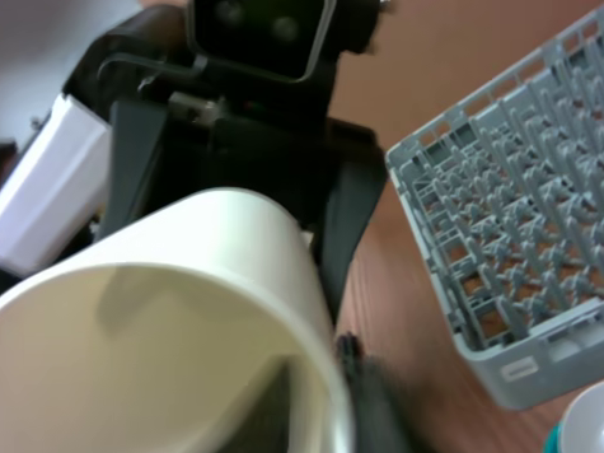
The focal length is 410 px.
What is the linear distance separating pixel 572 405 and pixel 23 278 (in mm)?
484

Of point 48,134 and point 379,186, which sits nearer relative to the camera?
point 379,186

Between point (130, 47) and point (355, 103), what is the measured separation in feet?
2.280

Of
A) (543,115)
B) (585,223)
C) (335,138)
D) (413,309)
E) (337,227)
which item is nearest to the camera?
(337,227)

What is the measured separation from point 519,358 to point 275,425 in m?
0.400

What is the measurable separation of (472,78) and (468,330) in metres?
0.597

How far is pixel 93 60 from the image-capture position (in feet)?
0.762

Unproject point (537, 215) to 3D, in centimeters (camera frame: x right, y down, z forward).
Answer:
(33.1, -1.5, 55.8)

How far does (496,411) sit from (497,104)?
0.537 meters

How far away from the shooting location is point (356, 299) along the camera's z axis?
72.4 cm

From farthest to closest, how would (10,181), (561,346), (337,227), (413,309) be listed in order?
(413,309) → (561,346) → (10,181) → (337,227)

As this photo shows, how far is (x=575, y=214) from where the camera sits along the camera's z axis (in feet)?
1.695

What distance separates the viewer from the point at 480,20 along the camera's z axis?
2.568 ft

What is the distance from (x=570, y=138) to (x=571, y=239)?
0.201 meters

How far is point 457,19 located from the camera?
2.560ft

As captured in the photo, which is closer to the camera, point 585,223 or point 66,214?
point 66,214

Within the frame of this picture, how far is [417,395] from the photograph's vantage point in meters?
0.524

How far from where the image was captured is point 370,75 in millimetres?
833

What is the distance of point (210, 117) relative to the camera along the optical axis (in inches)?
6.66

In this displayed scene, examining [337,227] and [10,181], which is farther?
[10,181]

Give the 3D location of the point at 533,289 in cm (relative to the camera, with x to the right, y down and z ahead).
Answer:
(29.1, 7.9, 49.9)

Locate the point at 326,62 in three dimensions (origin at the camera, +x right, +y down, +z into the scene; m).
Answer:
(0.009, -0.060, 0.152)

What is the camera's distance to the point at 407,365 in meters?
0.564
